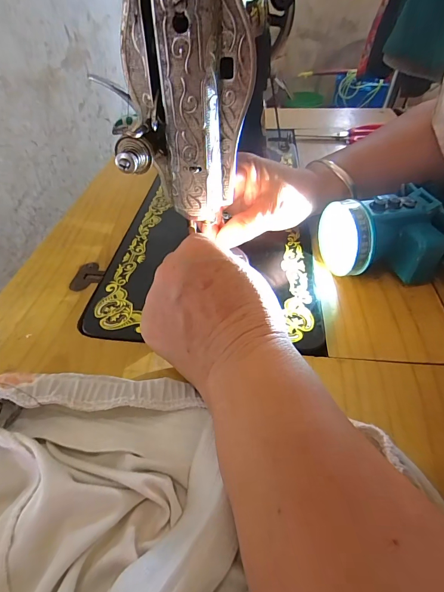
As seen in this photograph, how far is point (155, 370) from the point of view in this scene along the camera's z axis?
0.714ft

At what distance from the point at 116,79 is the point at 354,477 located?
101.1cm

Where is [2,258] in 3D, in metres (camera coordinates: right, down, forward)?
(-0.312, -0.054, 0.467)

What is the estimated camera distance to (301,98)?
2.308 m

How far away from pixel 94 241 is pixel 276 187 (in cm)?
17.8

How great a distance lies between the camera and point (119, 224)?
1.101ft

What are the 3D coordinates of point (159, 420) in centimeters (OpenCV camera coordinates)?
(-3.6, 7.1, 19.2)

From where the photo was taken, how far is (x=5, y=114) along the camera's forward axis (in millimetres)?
455

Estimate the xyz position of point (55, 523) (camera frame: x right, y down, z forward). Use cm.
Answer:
(-7.1, 9.7, 14.4)

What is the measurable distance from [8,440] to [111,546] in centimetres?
7.0

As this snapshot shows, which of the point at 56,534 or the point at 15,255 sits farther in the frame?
the point at 15,255

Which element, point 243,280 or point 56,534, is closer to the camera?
point 56,534

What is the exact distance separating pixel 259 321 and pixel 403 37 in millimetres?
1006

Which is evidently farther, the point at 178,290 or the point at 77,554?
the point at 178,290

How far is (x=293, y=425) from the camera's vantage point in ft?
0.434

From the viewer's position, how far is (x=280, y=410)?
0.457 ft

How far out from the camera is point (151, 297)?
0.196 m

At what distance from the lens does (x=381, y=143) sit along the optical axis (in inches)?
12.46

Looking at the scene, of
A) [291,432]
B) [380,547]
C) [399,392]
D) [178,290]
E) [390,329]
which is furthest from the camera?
[390,329]

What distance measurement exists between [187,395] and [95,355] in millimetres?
75

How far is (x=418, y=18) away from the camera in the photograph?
77.4 centimetres

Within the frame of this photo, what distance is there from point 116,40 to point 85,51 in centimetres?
19.5

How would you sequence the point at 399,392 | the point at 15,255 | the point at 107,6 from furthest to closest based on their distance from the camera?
the point at 107,6 > the point at 15,255 > the point at 399,392
